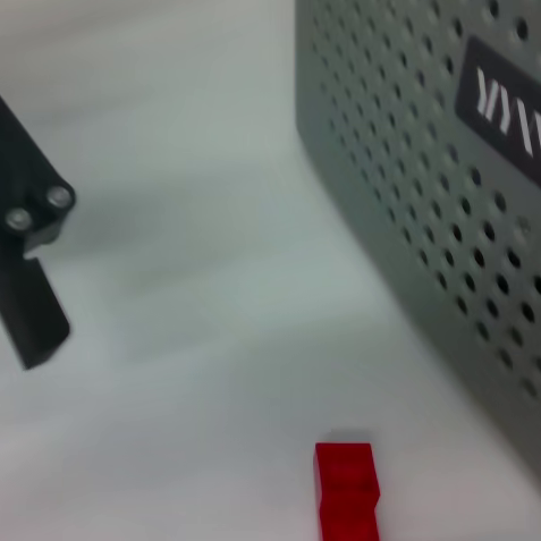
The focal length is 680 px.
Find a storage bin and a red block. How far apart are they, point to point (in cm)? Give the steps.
Storage bin: at (436, 179), depth ≈ 19.9 cm
Red block: at (345, 490), depth ≈ 20.2 cm
Gap in the image plane ≈ 9.4 cm
Depth gap = 20.2 - 19.9 = 0.3 cm
Distance = √(gap in the image plane² + depth gap²) = √(9.4² + 0.3²) = 9.4 cm
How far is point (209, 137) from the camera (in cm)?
32.6
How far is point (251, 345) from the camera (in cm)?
24.7
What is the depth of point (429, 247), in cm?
21.3
